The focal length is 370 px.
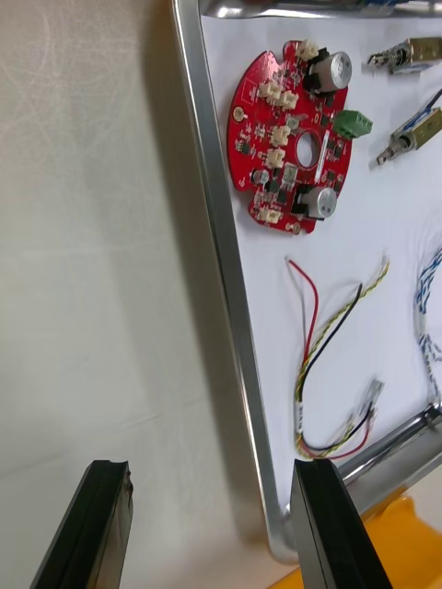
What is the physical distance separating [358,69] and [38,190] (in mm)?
188

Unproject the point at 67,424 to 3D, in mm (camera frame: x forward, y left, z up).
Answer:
(174, 70, -63)

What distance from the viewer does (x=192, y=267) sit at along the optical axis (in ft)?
0.62

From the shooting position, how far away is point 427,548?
0.29 m

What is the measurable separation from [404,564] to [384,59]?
35.3 cm

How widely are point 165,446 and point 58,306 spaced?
0.329 feet

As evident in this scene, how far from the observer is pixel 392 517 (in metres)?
0.32

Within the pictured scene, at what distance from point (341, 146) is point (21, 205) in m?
0.17

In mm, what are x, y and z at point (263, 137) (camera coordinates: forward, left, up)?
(176, -25, 76)

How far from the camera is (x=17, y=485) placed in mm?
169

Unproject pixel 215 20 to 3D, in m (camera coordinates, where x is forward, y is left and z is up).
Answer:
(0.166, -0.001, 0.126)

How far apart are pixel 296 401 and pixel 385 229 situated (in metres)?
0.13

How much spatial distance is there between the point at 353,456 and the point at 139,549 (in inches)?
6.89

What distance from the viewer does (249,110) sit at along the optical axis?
0.17 meters

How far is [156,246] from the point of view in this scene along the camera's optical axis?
0.581 feet

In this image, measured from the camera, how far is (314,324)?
0.24m

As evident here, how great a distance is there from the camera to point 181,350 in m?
0.20

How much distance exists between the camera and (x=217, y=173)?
16.1 cm

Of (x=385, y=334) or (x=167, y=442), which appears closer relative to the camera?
(x=167, y=442)

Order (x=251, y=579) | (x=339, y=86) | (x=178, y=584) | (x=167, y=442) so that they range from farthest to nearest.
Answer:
(x=251, y=579), (x=178, y=584), (x=167, y=442), (x=339, y=86)

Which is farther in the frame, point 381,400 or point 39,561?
point 381,400

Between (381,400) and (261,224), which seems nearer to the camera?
(261,224)

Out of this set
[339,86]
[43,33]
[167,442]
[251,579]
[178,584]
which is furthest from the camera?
[251,579]
